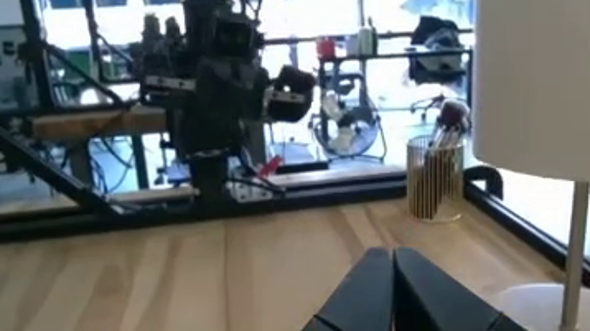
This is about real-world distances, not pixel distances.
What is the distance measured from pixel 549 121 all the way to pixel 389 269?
0.248 meters

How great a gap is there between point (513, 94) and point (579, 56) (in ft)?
0.143

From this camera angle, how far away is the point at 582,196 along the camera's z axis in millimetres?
349

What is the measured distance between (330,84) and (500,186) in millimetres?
4122

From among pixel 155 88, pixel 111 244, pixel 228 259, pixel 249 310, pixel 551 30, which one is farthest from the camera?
pixel 111 244

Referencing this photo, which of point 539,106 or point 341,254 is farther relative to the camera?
point 341,254

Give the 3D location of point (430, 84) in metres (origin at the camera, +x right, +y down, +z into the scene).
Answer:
(1.299, -0.769, 5.025)

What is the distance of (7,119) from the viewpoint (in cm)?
180.6

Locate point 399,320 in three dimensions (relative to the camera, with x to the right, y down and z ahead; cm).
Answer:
(1.8, 2.6, 9.0)

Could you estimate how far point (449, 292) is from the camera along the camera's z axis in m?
0.080

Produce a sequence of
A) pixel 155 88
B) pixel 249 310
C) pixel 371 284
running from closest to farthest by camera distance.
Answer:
pixel 371 284 < pixel 249 310 < pixel 155 88

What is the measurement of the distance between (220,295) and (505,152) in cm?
34.1

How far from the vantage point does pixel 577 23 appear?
280 millimetres

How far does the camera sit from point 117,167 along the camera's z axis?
2756mm

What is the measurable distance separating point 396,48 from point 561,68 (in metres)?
4.820

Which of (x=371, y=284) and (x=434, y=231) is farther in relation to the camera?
(x=434, y=231)

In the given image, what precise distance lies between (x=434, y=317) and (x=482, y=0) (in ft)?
1.007

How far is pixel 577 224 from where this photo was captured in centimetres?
36.1

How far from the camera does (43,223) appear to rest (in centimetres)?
75.8

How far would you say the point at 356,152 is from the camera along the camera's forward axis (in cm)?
420.9

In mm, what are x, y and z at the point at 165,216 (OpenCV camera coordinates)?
(-178, 72, 765)

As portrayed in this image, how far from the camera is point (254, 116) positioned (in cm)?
57.6

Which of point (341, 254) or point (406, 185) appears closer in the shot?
point (341, 254)
